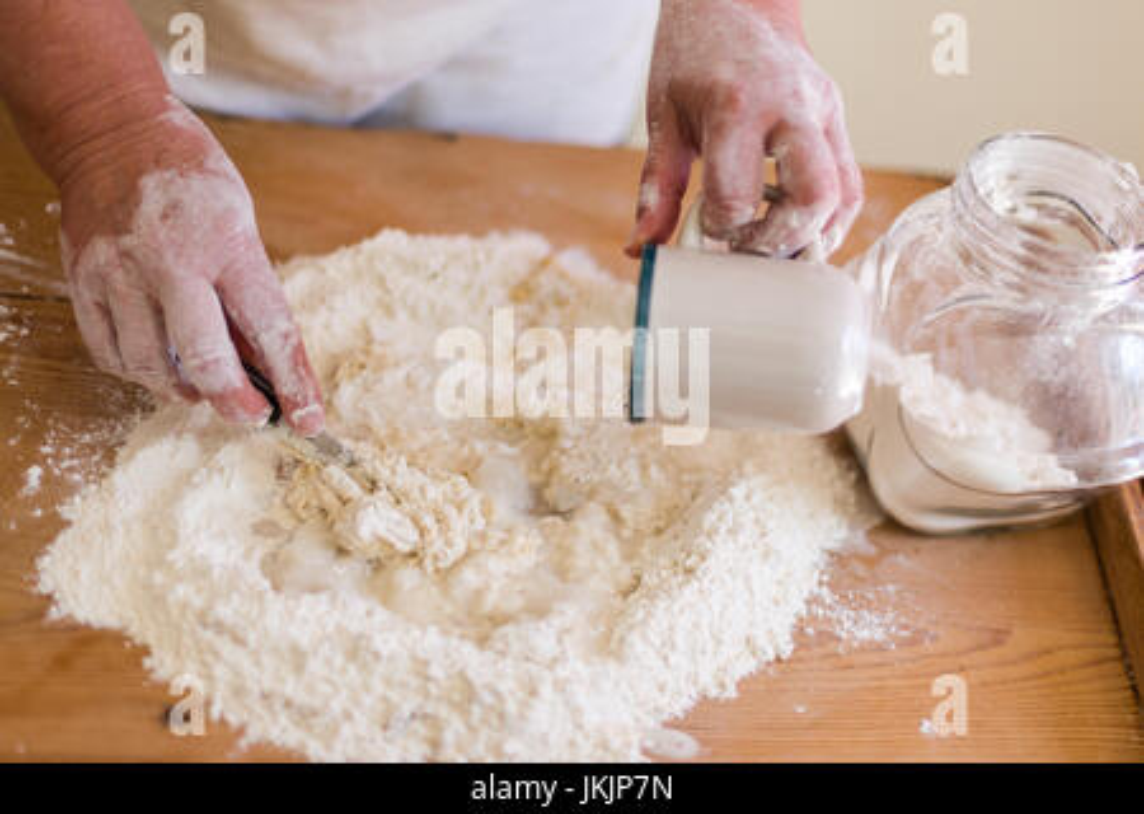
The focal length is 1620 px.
The real-world length of the pile of white flour comes to approximately 38 centimeters.
